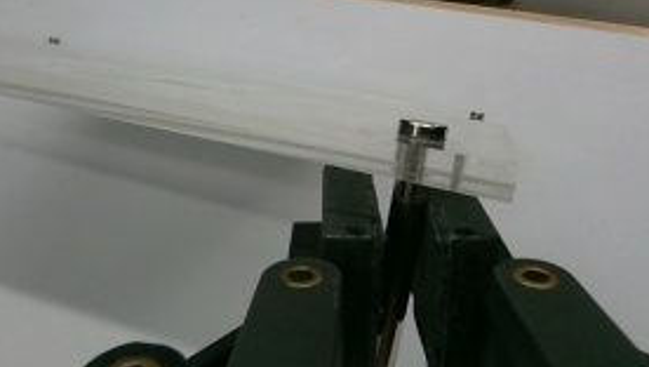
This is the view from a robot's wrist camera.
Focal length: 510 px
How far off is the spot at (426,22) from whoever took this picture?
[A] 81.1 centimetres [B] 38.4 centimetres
[B]
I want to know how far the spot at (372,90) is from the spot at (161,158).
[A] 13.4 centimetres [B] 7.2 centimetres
[A]
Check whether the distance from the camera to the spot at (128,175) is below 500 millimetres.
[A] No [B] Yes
[B]
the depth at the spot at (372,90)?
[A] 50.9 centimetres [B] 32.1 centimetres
[B]
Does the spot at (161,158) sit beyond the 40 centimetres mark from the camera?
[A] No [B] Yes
[A]
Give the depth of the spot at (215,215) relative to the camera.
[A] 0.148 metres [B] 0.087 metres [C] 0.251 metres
[C]
